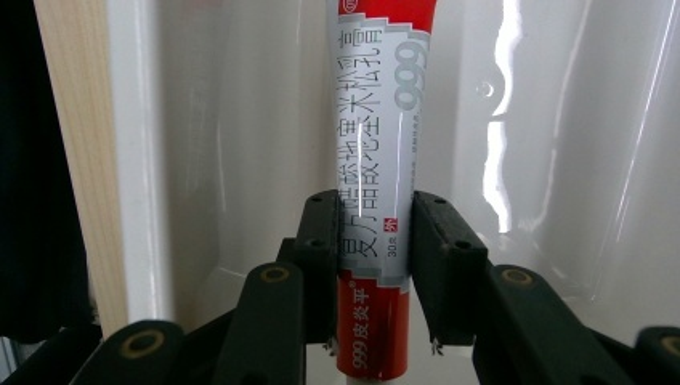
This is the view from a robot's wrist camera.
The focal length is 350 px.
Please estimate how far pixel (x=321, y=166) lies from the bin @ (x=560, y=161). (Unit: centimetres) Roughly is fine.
12 centimetres.
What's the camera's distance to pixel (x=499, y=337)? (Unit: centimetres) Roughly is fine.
7 centimetres.
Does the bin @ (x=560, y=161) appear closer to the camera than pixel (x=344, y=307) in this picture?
No.
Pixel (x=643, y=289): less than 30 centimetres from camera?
Yes.
